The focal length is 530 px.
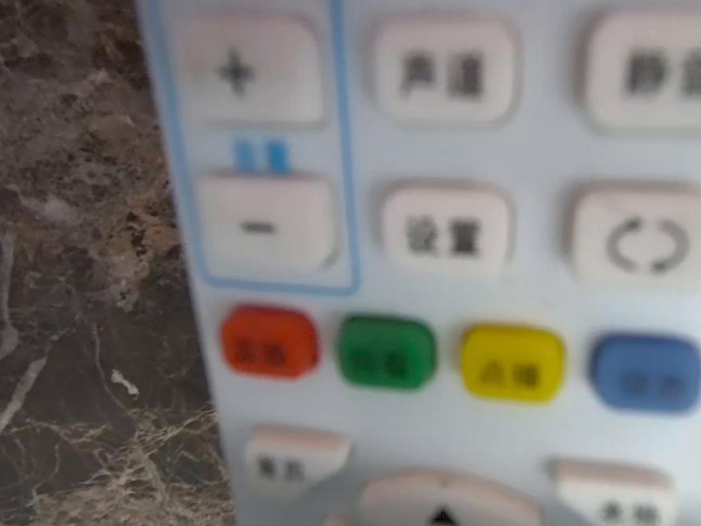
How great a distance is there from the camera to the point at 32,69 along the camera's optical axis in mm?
175

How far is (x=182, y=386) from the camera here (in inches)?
6.76

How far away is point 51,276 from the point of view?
0.576 ft

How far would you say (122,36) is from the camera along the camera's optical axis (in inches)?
6.79

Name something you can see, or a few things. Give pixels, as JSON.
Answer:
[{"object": "remote control", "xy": [477, 214]}]

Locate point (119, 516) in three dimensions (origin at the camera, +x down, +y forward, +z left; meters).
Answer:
(0.072, 0.174, 0.067)

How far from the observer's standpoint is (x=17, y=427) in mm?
177

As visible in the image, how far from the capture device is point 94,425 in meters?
0.17

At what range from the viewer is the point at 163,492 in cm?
17.3

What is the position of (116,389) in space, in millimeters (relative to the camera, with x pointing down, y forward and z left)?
(36, 174, 67)

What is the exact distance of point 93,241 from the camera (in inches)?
6.86
